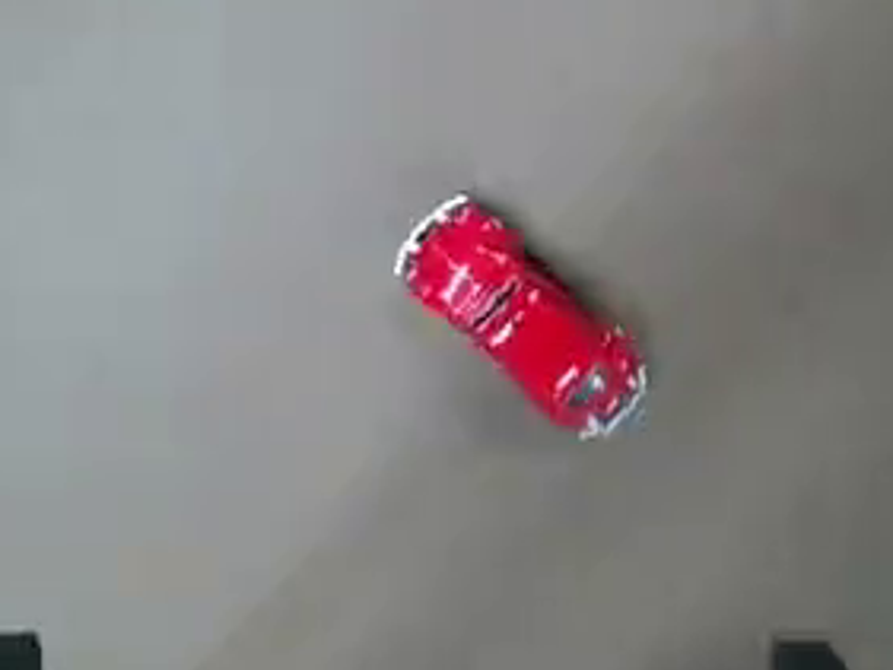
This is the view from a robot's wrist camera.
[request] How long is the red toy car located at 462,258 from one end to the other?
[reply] around 12.0 cm
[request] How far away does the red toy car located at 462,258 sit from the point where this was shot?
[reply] It's about 49.9 cm away.
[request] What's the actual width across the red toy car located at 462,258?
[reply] Approximately 4.0 cm.
